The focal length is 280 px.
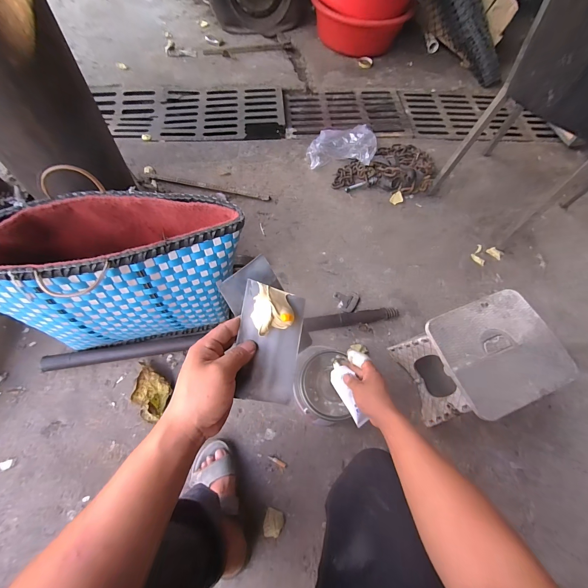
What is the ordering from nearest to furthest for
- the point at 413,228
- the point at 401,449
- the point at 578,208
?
the point at 401,449 < the point at 413,228 < the point at 578,208

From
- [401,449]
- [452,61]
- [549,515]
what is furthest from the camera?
[452,61]

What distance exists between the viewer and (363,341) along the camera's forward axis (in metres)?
0.84

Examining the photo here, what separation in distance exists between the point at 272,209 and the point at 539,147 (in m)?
1.33

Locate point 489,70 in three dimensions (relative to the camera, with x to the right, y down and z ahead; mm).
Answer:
(1082, -1237, 1530)

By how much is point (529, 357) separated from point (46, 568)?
0.82m

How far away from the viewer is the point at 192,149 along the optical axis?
1213 mm

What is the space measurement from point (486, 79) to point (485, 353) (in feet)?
5.81

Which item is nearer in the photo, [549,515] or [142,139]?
[549,515]

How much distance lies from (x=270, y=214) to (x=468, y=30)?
1.58 meters

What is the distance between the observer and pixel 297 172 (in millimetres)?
1153

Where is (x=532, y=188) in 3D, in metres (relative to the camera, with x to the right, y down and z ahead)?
(1.026, -0.454, 1.191)

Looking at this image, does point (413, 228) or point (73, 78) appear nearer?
point (73, 78)

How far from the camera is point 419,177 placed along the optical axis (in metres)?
1.08

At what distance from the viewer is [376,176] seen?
112.1 centimetres

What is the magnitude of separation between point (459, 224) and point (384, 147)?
0.49m

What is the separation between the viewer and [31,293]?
0.54m

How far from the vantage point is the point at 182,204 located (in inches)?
23.53

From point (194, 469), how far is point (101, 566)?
485mm

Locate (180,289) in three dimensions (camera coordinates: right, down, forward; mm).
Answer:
(-254, -9, 620)

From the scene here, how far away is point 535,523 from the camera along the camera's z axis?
0.69 m

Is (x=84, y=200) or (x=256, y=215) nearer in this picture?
(x=84, y=200)

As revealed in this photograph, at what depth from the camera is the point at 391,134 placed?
1329 mm
